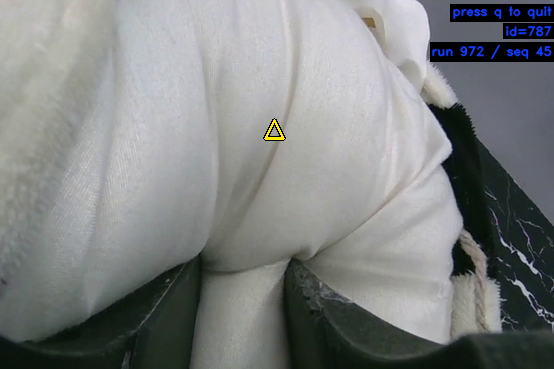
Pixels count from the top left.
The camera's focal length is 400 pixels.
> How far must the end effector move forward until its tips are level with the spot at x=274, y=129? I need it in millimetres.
Roughly 7 mm
